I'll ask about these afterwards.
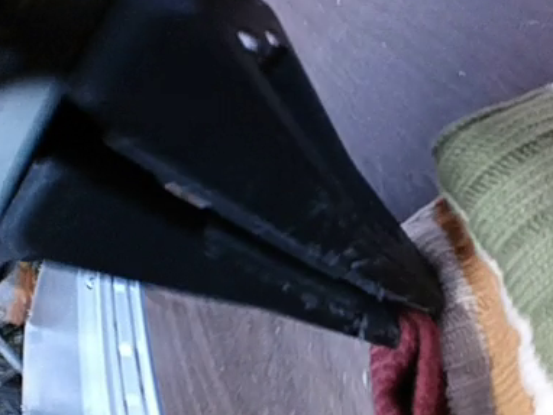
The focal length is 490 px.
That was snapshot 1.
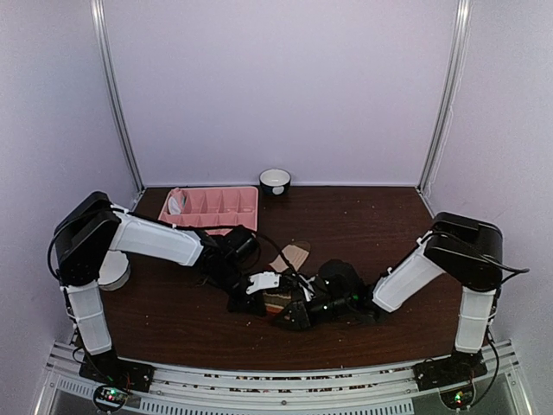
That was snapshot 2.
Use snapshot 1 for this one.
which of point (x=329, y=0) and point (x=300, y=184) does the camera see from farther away point (x=329, y=0)
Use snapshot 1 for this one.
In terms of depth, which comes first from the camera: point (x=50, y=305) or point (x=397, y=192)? point (x=397, y=192)
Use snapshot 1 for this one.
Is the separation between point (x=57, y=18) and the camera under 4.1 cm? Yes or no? No
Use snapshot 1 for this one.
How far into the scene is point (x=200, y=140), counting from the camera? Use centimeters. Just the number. 6.4
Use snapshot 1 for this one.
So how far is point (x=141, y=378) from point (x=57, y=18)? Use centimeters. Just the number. 22.9
